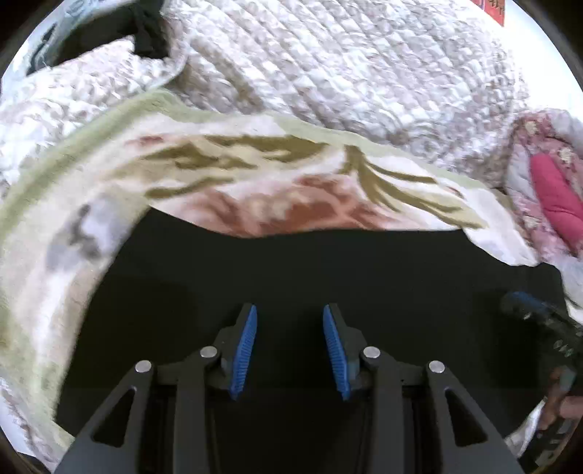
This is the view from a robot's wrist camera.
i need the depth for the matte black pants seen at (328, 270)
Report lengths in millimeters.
That's 151 millimeters.

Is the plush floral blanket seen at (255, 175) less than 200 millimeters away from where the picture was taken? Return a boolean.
False

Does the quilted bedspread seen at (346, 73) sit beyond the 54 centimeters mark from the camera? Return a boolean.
False

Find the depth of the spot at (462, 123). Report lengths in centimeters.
Close to 33.1 centimeters.

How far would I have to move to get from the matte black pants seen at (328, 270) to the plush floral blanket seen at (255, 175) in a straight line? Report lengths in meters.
I'd say 0.143 meters.

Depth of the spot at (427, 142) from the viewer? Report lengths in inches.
It's roughly 14.8 inches from the lens.

